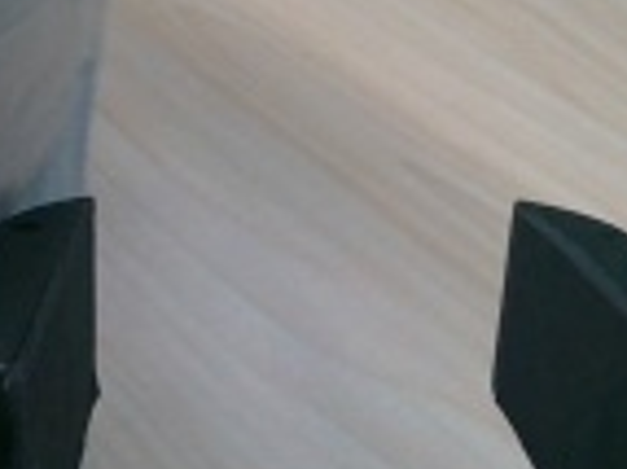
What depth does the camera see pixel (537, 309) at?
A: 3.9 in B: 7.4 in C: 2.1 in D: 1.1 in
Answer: A
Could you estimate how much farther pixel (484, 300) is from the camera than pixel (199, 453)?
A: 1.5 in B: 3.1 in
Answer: A
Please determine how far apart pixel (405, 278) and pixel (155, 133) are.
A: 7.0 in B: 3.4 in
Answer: B
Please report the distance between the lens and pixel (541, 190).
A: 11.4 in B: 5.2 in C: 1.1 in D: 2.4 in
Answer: A
